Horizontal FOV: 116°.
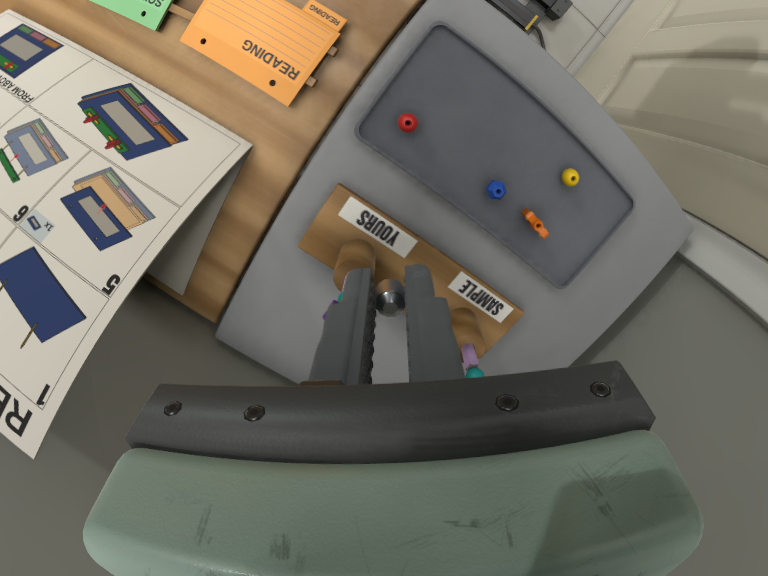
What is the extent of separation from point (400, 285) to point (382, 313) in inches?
0.57

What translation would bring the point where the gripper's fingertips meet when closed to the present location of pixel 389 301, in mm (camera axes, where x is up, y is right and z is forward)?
(-6, 0, -11)

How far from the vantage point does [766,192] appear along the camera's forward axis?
0.862 ft

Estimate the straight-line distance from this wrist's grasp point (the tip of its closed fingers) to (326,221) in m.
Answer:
0.174

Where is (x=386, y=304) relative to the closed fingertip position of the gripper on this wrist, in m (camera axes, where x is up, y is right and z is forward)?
(-0.007, -0.002, -0.010)

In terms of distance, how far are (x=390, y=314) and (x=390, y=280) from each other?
1.6cm

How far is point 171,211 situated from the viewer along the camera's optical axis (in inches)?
9.77

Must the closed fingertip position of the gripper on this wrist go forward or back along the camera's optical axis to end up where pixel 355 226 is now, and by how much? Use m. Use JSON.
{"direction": "forward", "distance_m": 0.158}

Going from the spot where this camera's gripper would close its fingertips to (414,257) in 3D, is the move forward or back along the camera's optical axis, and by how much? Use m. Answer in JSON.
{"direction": "forward", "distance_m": 0.171}

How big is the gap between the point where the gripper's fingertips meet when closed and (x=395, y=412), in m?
0.097

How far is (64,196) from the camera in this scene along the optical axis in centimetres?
20.5

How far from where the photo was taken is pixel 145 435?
0.065m

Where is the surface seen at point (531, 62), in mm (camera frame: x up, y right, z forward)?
(186, 121, 257)

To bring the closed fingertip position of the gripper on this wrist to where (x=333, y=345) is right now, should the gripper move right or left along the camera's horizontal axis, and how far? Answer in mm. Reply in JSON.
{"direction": "left", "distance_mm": 18}

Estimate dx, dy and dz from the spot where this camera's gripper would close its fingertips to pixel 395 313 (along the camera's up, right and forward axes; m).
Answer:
(-0.011, 0.002, -0.008)

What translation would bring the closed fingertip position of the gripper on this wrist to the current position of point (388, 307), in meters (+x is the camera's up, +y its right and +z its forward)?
(-0.009, -0.001, -0.010)

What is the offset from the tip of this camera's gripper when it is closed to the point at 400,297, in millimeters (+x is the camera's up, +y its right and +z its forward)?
(-4, 4, -9)

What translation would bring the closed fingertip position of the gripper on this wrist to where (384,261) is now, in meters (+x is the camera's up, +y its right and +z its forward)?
(0.023, -0.002, 0.173)

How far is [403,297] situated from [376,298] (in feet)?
0.037

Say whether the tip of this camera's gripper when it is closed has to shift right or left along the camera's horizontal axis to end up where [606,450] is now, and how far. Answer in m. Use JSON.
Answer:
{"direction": "right", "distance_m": 0.036}
